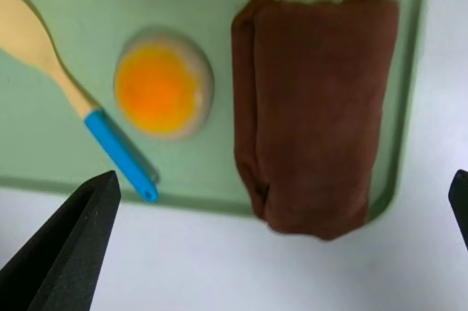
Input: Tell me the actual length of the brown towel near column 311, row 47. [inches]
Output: roughly 4.9 in
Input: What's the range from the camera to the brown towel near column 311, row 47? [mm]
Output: roughly 211 mm
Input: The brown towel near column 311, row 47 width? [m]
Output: roughly 0.082 m
